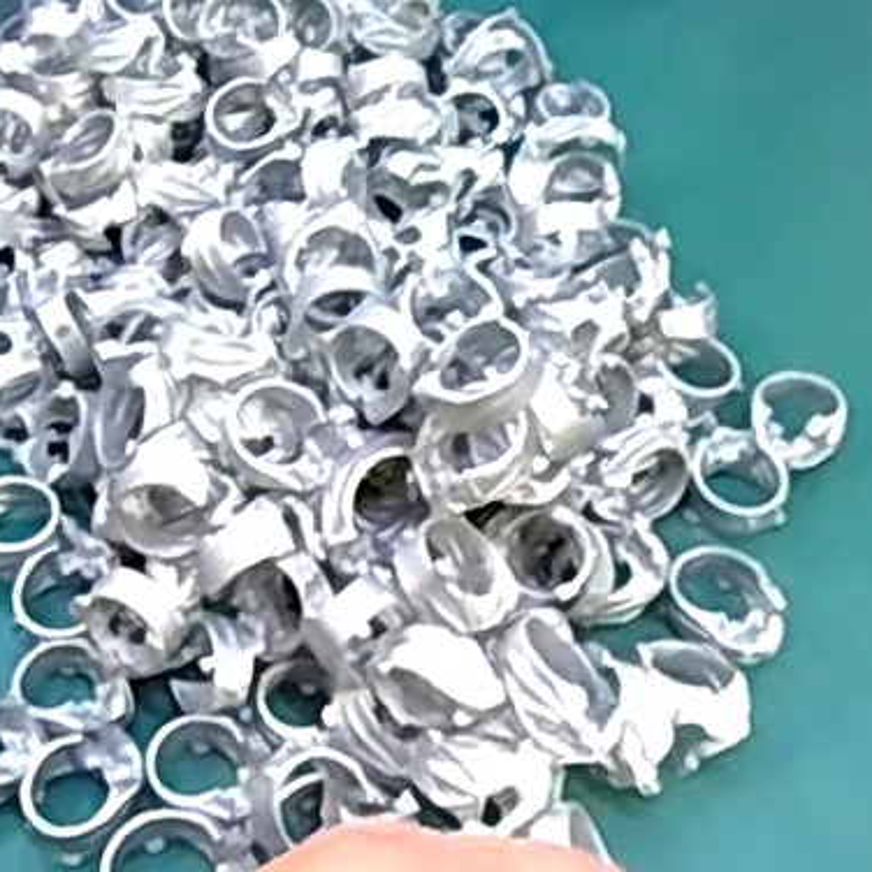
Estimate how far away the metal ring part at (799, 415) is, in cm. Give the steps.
Opposite edges: (799, 370), (799, 472)
Physical size ≈ 2.7 cm
Size in pixels = 472 − 370 = 102 px
Focal length ≈ 1450 px
Depth = focal length × physical size ÷ size in pixels = 1450 × 2.7 ÷ 102 = 38.4 cm
